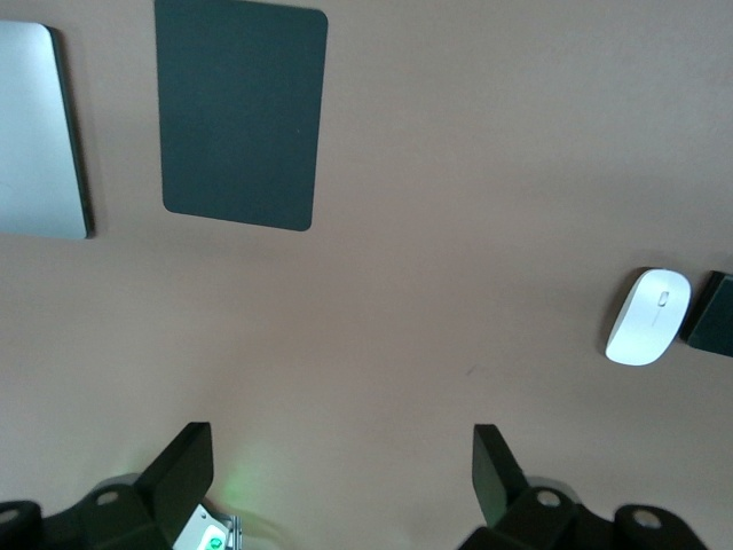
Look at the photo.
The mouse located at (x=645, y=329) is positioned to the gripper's right.
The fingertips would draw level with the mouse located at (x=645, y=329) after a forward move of 11 inches.
